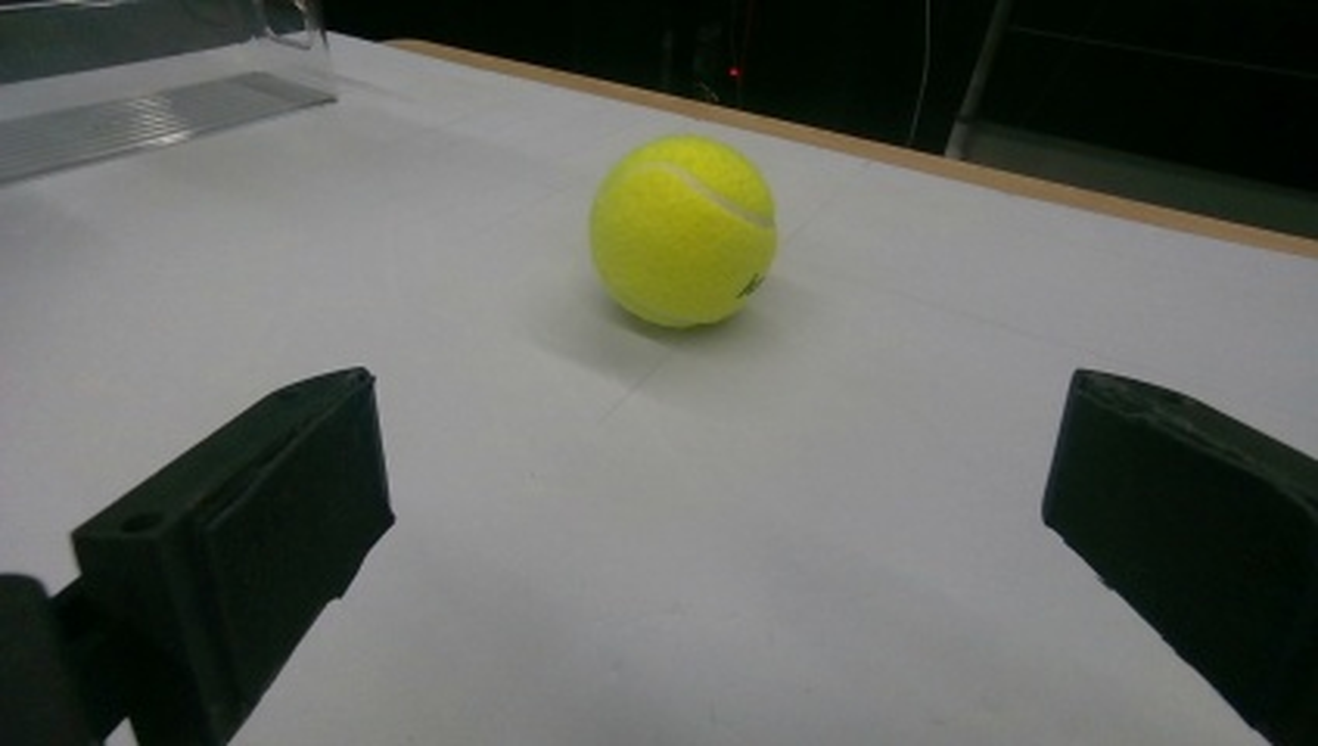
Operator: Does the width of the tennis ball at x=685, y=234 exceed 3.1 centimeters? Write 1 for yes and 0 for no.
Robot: 1
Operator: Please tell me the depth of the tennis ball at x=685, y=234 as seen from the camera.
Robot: 21.2 centimeters.
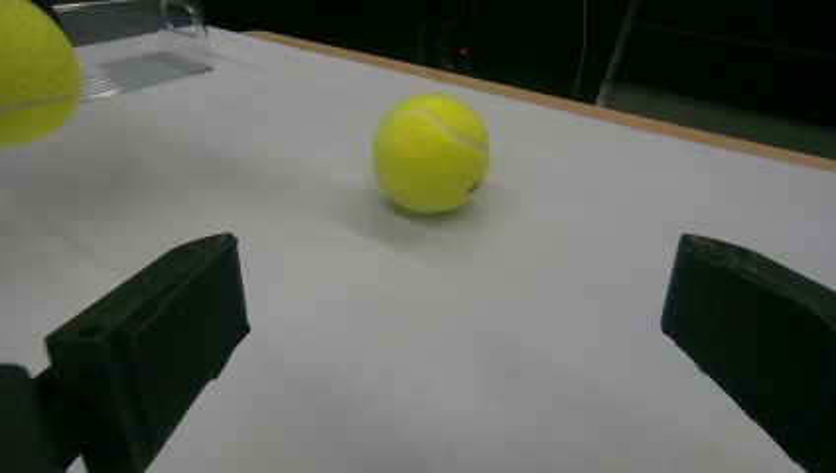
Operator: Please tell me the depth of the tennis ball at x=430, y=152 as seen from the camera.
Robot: 21.4 centimeters.
